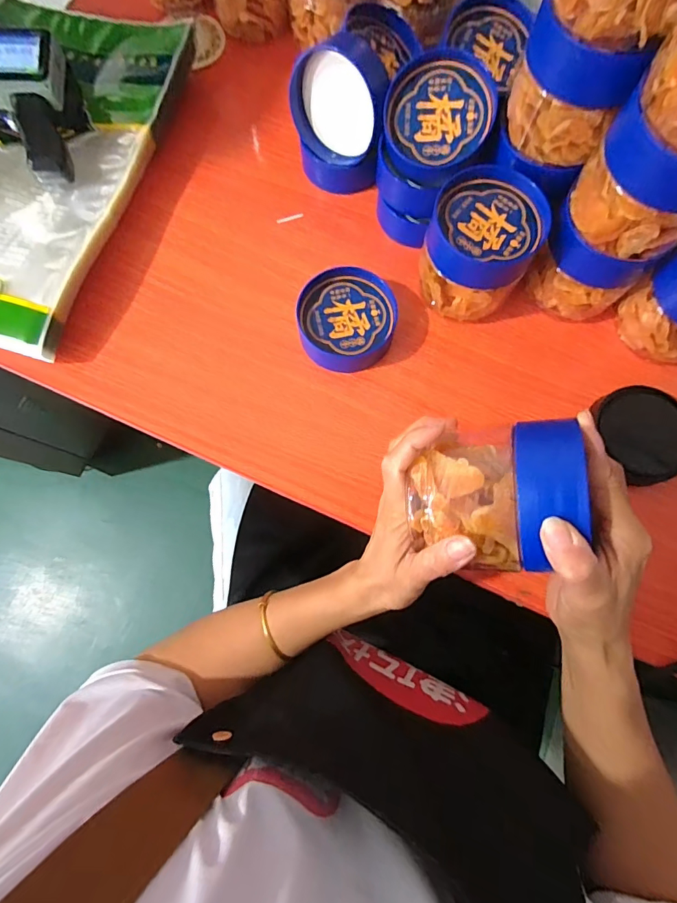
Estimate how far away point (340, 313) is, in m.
0.413
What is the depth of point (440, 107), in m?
0.376
